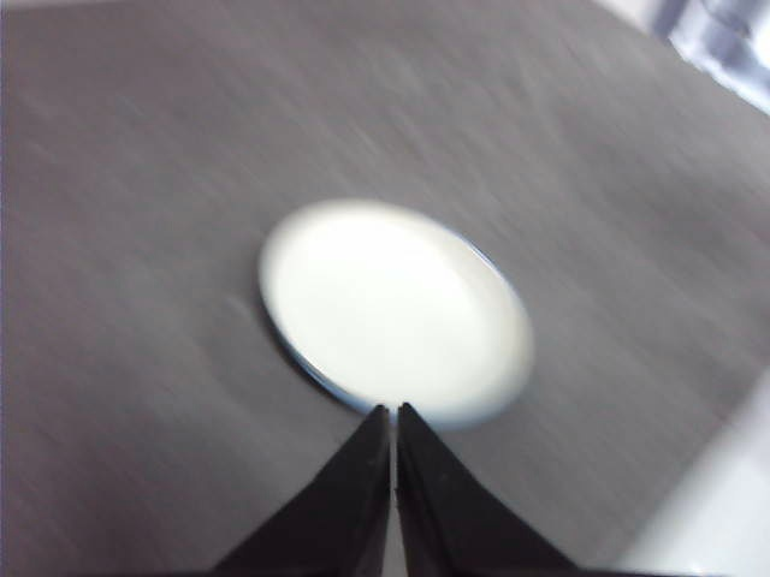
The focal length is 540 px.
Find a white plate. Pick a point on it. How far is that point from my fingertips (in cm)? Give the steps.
Where the fingertips would meet: pixel (398, 420), depth ≈ 12.3 cm
White plate: pixel (383, 301), depth ≈ 45.2 cm
Forward = object depth - fingertip depth = 45.2 - 12.3 = 32.9 cm
Right of the fingertips ≈ -1.0 cm
Down from the fingertips ≈ -2.0 cm
Straight-line distance = √(forward² + right² + down²) = √(32.9² + (-1.0)² + (-2.0)²) = 33.0 cm
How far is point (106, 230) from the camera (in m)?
0.444
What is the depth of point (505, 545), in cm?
7.1
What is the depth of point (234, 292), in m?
0.431
